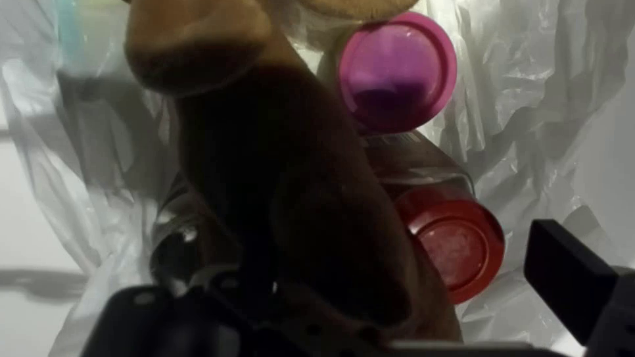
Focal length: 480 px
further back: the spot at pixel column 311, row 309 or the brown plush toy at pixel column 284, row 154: the brown plush toy at pixel column 284, row 154
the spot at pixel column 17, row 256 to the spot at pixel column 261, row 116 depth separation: 14 centimeters
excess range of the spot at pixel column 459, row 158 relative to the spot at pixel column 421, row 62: 5 centimeters
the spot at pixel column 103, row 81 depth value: 21 centimeters
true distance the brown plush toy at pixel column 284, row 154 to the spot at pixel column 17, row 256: 23 centimeters
